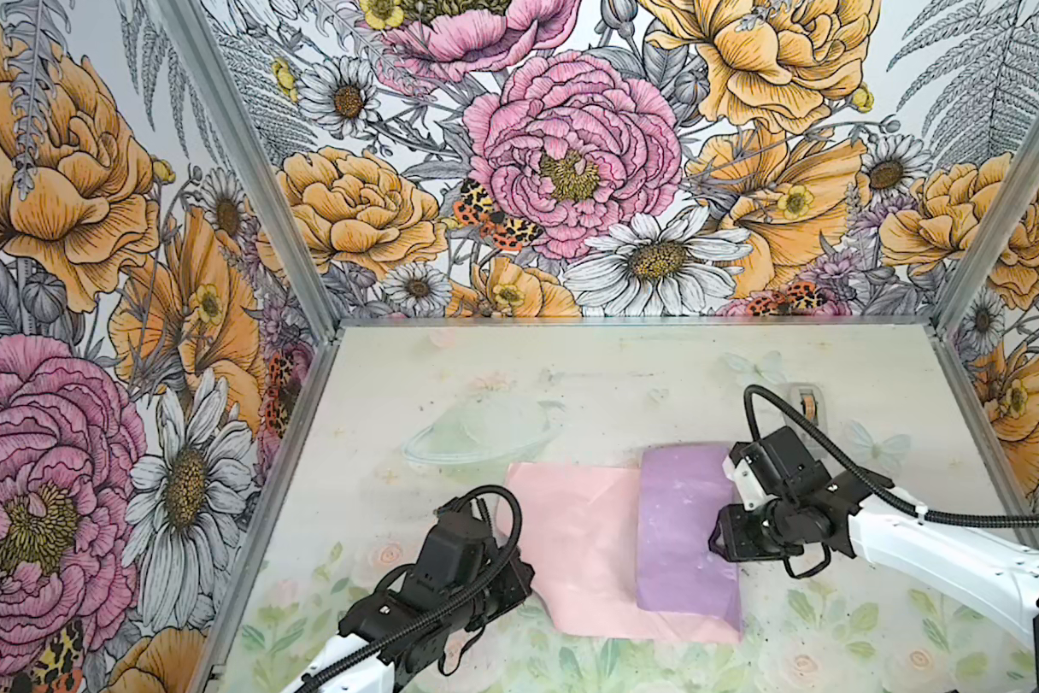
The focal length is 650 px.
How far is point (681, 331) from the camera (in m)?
1.28
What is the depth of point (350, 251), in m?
1.17
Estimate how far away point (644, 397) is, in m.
1.13
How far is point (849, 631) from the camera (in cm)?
86.8
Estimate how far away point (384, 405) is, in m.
1.11
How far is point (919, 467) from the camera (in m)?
1.04
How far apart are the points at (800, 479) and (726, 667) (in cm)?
31.0
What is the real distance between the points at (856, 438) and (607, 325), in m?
0.51
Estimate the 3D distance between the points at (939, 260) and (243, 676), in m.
1.28
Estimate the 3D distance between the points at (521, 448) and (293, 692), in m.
0.58
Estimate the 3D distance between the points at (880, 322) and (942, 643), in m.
0.62
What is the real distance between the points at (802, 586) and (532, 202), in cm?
73.4
